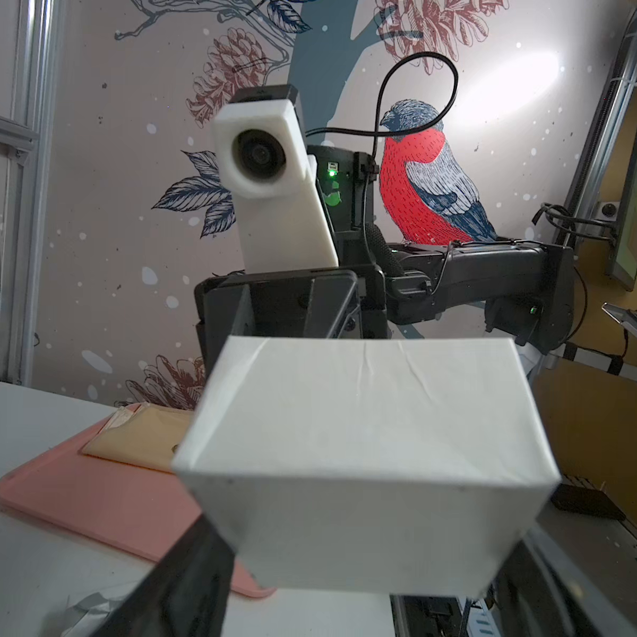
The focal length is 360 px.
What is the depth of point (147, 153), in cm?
65.1
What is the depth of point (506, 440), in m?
0.068
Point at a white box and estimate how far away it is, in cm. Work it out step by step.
Pixel: (364, 465)
Endpoints: (172, 465), (556, 468)
Size in the image = sqrt((556 - 172)**2 + (468 - 465)**2) = 384 px
Actual size ~ 7.1 cm
Distance from the camera = focal length * actual size / size in the image = 360 * 7.1 / 384 = 6.7 cm
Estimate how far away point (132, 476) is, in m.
0.524
